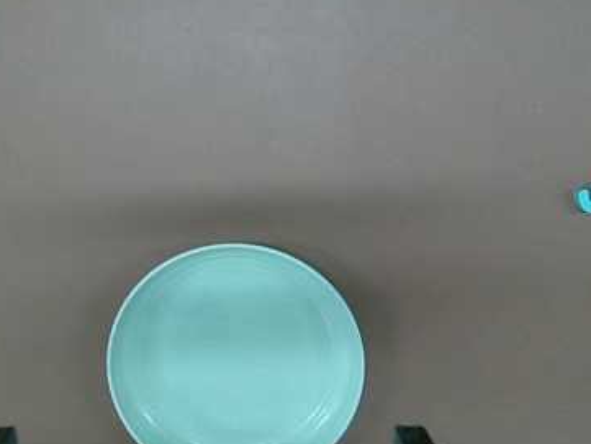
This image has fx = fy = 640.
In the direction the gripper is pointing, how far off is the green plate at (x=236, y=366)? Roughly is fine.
0.33 m

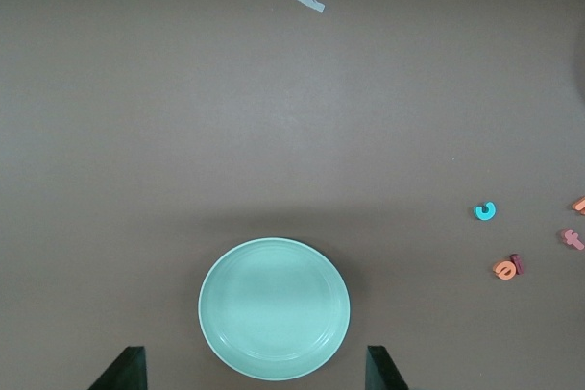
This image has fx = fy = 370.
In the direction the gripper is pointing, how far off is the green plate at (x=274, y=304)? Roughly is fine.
0.33 m

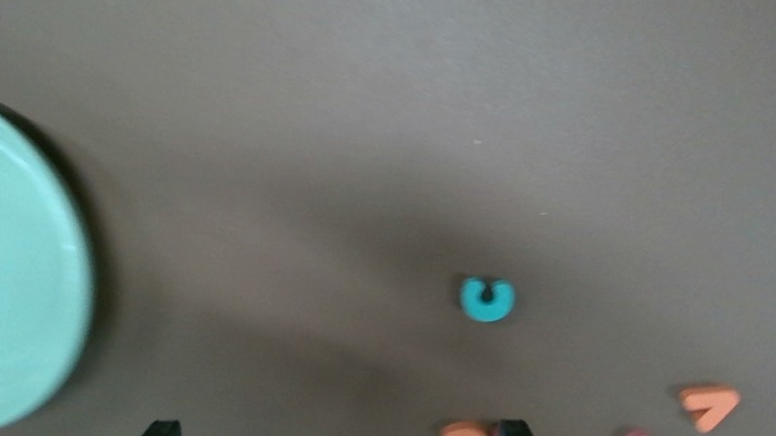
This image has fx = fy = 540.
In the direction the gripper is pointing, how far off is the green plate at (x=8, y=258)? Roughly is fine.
0.14 m

